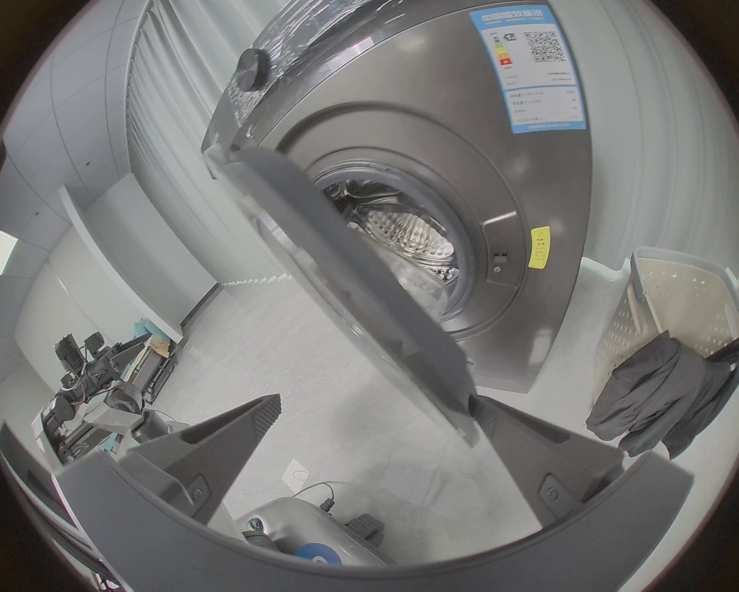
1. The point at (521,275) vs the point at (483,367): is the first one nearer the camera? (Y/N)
Y.
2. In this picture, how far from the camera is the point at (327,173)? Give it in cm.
24.1 centimetres.
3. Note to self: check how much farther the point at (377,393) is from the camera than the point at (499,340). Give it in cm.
33.0 centimetres.
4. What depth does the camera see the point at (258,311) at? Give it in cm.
158.7 centimetres.
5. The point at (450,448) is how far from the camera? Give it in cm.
43.5 centimetres.
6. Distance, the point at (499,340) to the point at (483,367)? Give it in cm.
12.9 centimetres.
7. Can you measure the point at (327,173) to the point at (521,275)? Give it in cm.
28.4 centimetres.
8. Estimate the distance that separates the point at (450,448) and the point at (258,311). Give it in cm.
166.7 centimetres.
